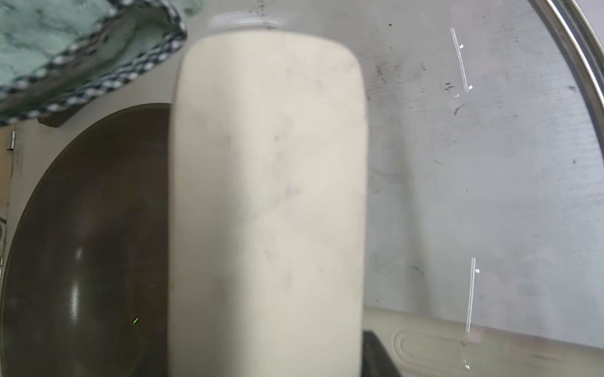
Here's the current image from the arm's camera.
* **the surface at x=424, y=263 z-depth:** 345 millimetres
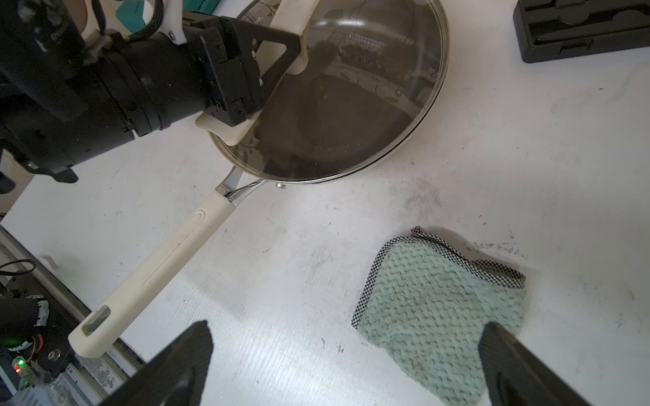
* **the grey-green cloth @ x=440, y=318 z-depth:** 272 millimetres
